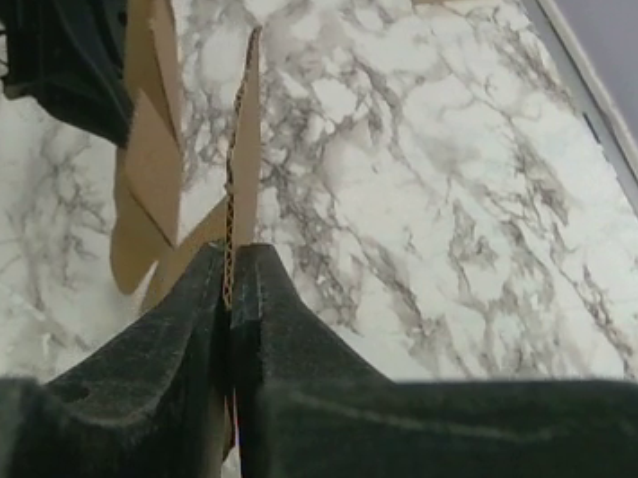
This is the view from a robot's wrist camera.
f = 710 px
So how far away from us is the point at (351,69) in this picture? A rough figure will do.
72cm
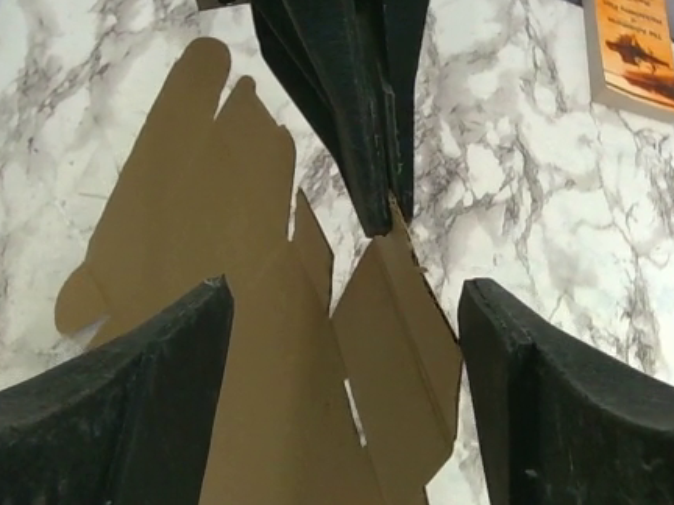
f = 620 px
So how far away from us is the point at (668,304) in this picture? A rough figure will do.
58cm
